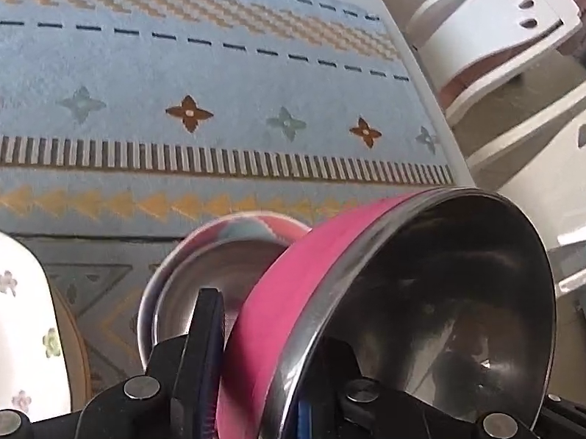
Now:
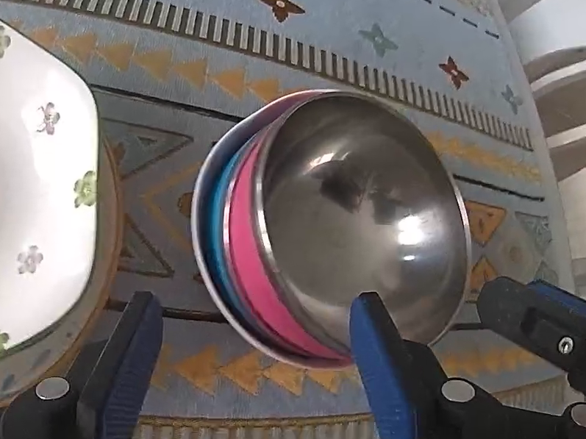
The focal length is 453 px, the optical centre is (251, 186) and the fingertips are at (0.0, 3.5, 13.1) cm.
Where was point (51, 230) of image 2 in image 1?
[31, 376]
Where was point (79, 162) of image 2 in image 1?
[42, 321]
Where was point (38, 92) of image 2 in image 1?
out of view
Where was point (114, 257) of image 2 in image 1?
[86, 382]
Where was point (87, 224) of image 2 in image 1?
[60, 370]
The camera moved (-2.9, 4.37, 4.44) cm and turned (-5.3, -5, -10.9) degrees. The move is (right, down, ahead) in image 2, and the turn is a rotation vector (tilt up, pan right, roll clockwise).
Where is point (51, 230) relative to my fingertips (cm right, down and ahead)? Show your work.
Same point in image 1: (31, 376)
Lens distortion: too large to triangulate
Estimated depth ≈ 19.5 cm
Right of the camera ≈ -9.3 cm
Down from the camera ≈ 2.0 cm
Offset = (right, down, depth) - fingertips = (-9.3, 2.0, 19.5) - (0.0, 3.5, 13.1) = (-9.3, -1.5, 6.4) cm
Is that point where the fingertips would close? no
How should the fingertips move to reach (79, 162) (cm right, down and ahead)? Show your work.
Same point in image 1: (42, 321)
Lens distortion: too large to triangulate
Estimated depth ≈ 20.0 cm
Right of the camera ≈ -8.0 cm
Down from the camera ≈ -1.2 cm
Offset = (right, down, depth) - fingertips = (-8.0, -1.2, 20.0) - (0.0, 3.5, 13.1) = (-8.0, -4.7, 6.9) cm
Is that point where the fingertips would close? no
